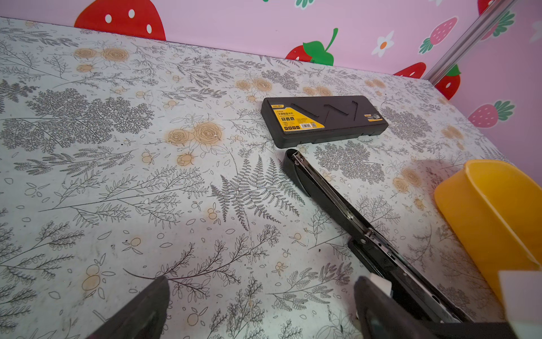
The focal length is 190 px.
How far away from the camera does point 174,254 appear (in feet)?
0.64

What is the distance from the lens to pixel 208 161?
10.30 inches

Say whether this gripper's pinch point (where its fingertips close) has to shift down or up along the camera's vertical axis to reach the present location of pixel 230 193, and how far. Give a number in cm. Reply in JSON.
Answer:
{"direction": "up", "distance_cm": 3.2}

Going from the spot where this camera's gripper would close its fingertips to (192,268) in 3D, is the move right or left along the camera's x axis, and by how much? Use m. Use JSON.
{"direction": "left", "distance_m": 0.070}

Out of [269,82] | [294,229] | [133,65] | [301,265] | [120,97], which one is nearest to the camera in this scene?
[301,265]

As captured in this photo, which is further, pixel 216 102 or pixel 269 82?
pixel 269 82

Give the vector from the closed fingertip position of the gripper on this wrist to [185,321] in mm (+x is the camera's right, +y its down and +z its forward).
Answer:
(-69, 69, 75)

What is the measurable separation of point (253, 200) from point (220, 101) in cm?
18.5

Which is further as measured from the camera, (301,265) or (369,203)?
(369,203)

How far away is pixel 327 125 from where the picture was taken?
326 mm

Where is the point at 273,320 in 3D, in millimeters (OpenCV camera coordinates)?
(10, 131, 186)

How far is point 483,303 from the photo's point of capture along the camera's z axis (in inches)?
9.88

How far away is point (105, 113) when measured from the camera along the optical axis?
0.859 ft

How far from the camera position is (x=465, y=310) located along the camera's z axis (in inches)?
9.44

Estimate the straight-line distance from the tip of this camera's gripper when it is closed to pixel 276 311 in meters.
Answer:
0.12

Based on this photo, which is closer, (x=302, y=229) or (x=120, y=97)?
(x=302, y=229)

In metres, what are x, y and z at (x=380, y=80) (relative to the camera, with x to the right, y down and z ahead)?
(0.338, -0.260, 0.544)

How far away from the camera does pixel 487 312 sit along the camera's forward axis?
9.66 inches

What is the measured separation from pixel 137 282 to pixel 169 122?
19.8 centimetres

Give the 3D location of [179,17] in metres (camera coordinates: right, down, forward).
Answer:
(-0.172, -0.308, 0.390)

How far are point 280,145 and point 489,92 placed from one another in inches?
27.79

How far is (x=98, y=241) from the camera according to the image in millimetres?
185

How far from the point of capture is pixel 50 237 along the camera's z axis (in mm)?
177

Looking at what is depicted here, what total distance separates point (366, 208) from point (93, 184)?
0.35m

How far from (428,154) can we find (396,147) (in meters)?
0.08

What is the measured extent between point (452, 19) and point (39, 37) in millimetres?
940

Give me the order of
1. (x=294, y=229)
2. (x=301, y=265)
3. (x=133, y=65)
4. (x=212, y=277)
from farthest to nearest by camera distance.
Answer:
(x=133, y=65) → (x=294, y=229) → (x=301, y=265) → (x=212, y=277)
